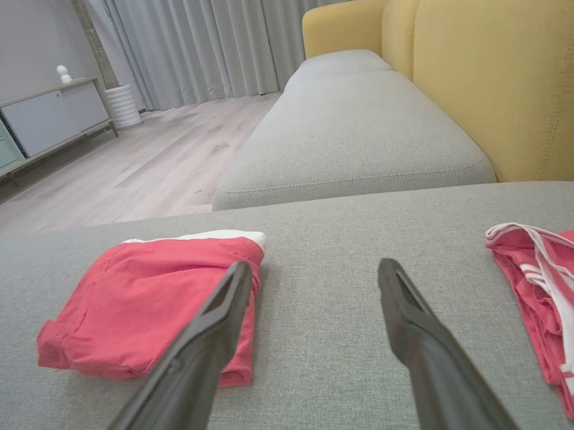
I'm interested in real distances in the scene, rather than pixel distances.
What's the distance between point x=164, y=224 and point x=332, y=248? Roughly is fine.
268 mm

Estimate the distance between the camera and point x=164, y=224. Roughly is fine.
472 mm

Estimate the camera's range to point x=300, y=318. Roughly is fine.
251 mm

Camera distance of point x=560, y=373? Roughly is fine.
167 mm

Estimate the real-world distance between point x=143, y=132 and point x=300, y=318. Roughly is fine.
3080 mm

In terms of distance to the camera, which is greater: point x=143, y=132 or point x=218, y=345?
point x=143, y=132

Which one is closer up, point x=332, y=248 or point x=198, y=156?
point x=332, y=248

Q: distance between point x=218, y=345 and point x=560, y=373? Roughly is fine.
210 mm

